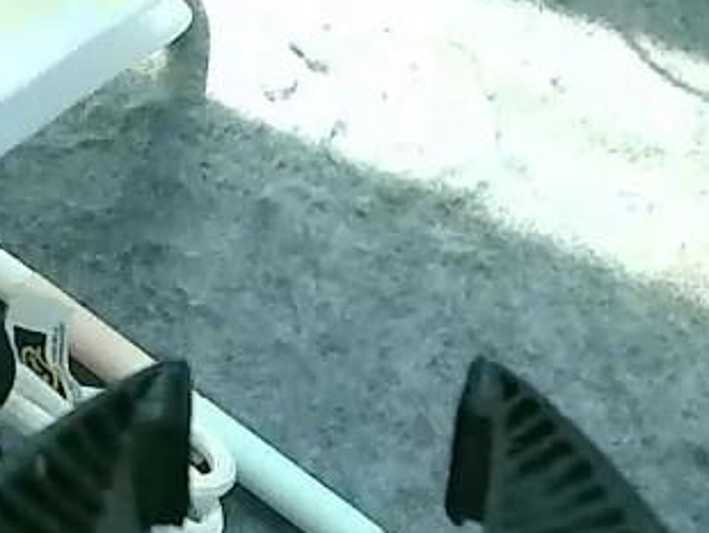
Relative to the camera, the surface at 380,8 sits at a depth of 0.316 meters.
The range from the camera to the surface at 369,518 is 0.269 meters.
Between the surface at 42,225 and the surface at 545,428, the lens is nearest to the surface at 545,428.
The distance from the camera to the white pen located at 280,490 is 0.265 meters.
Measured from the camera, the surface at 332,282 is 0.287 meters away.
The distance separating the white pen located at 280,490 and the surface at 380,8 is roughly 0.149 meters.
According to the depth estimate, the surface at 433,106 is 0.307 meters from the camera.
